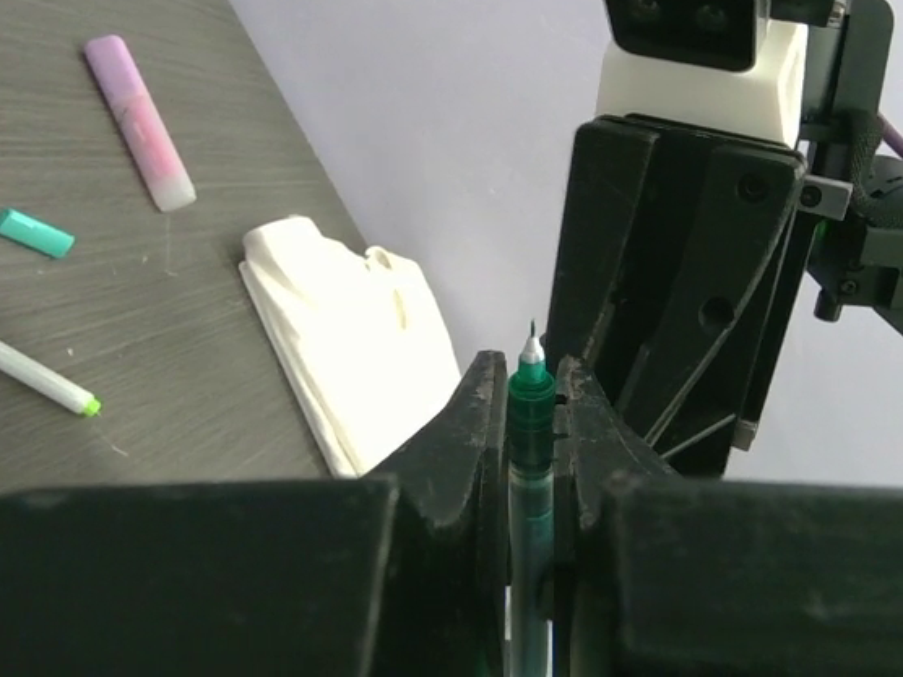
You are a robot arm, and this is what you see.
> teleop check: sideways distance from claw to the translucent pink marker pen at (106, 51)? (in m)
0.263 m left
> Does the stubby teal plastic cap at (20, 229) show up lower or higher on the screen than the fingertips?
higher
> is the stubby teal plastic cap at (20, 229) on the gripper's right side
no
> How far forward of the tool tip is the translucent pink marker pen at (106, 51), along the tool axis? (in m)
0.305 m
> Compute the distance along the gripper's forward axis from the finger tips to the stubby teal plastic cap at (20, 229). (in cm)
14.4 cm
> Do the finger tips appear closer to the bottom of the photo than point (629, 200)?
yes
